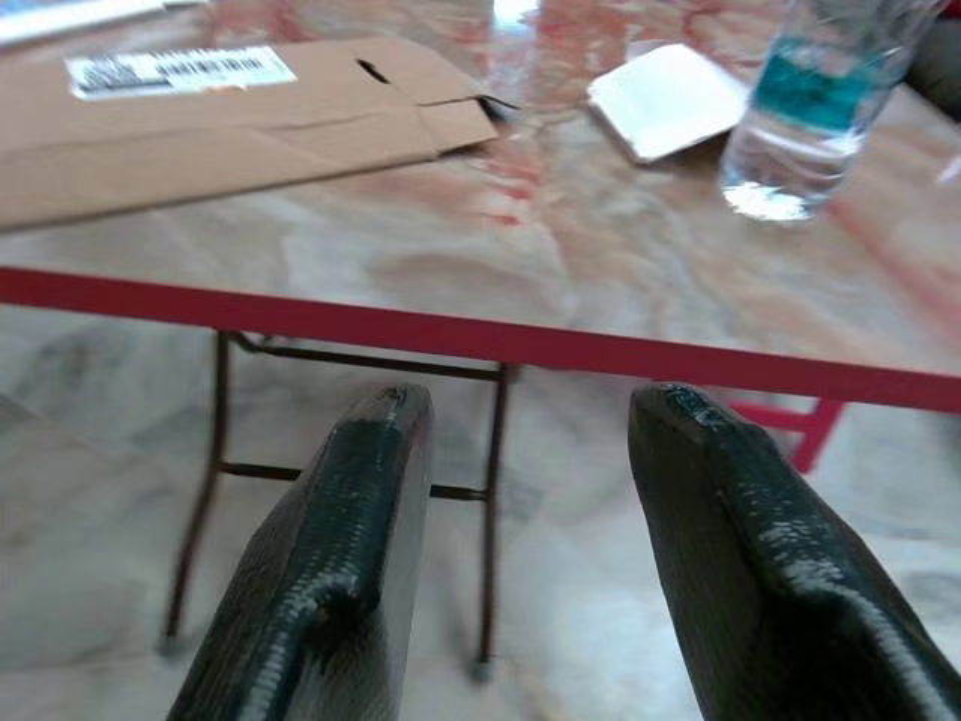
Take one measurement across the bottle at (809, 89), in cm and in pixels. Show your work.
Real size ≈ 4.7 cm
Edges: (766, 65), (871, 124)
Size in the image = √((871 - 766)² + (124 - 65)²) = 120 px
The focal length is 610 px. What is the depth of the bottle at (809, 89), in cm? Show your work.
Distance = focal length · real size / size in the image = 610 · 4.7 / 120 = 23.9 cm
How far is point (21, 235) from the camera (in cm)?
21.9
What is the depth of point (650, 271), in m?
0.24
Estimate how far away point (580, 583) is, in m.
0.87
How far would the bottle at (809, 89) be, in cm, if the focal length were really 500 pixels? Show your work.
Distance = focal length · real size / size in the image = 500 · 4.7 / 120 = 19.6 cm
